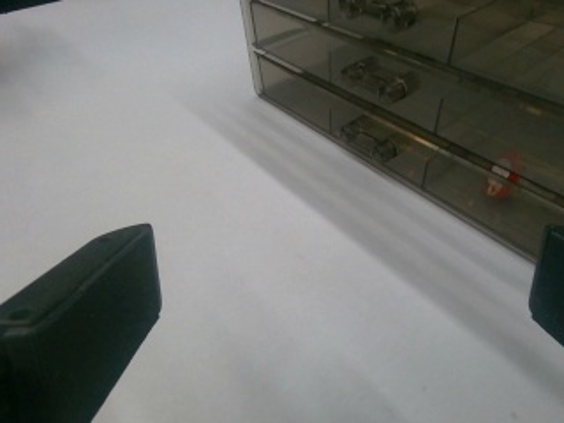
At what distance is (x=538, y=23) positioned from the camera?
0.119 metres

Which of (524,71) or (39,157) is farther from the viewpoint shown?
(39,157)

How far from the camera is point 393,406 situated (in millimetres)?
133

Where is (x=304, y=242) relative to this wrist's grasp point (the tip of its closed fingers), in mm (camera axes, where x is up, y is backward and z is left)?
(-9, -77, 4)

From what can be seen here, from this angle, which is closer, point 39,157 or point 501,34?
point 501,34

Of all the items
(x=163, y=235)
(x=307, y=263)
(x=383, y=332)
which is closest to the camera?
(x=383, y=332)

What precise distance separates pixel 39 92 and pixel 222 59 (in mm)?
156

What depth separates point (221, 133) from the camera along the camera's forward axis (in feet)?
0.858

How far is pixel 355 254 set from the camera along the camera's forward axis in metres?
0.180

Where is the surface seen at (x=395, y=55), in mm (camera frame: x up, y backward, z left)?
(70, -169, -51)

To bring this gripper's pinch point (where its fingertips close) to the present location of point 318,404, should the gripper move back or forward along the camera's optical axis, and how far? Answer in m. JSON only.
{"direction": "forward", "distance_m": 0.025}

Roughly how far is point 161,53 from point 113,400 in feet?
1.024

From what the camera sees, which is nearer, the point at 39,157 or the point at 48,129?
the point at 39,157

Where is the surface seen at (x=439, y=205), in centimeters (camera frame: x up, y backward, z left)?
(0.3, -19.3, -8.1)

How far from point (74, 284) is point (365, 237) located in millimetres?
144

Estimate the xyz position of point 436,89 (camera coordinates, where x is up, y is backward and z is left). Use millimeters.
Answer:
(53, -162, -67)

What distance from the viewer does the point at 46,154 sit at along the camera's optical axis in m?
0.265

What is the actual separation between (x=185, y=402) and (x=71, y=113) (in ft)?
0.815

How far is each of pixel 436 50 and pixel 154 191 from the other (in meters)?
0.165

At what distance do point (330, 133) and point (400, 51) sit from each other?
7.8 centimetres

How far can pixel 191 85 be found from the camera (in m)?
0.314

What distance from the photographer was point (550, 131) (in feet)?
0.433

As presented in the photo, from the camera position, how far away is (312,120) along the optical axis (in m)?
0.247

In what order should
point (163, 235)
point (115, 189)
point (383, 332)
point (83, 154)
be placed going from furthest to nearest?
point (83, 154) > point (115, 189) > point (163, 235) > point (383, 332)

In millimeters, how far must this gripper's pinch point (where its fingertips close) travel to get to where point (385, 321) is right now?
65

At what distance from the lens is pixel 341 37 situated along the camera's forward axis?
191mm

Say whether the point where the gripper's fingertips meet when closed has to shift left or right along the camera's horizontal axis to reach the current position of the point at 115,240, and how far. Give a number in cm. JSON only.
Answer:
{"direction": "left", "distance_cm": 4.9}
